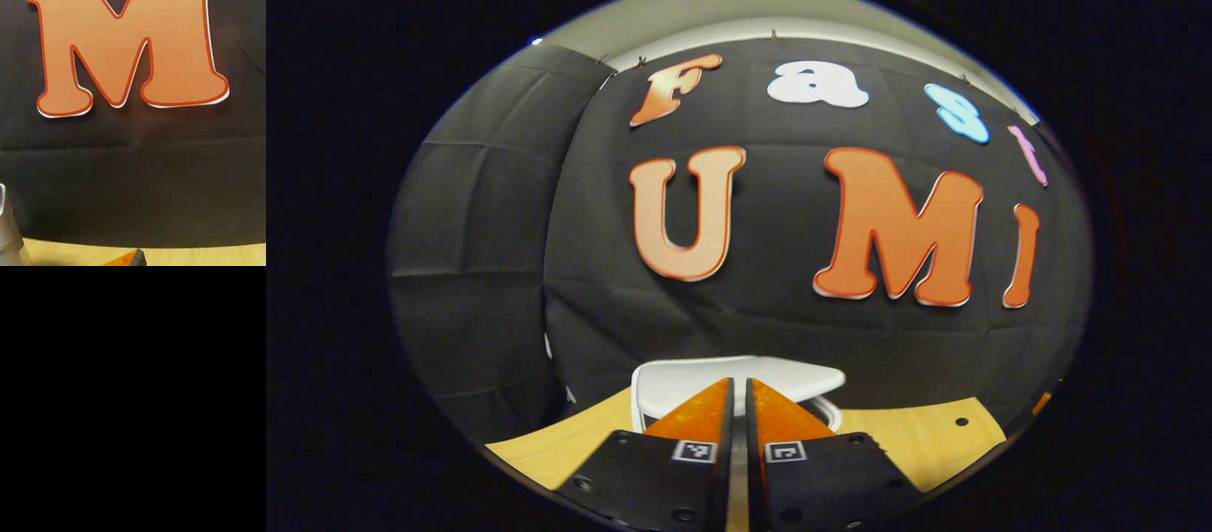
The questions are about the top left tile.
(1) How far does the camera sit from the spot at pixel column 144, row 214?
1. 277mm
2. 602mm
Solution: 2
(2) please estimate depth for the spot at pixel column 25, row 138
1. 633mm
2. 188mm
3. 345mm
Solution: 1
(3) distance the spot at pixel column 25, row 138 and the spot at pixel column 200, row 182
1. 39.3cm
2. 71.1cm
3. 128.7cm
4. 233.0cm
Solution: 1
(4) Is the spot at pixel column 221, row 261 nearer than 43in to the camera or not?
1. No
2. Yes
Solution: 2
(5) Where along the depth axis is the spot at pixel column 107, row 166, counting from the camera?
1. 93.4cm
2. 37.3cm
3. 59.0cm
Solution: 3
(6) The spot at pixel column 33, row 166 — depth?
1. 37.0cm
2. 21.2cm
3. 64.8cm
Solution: 3
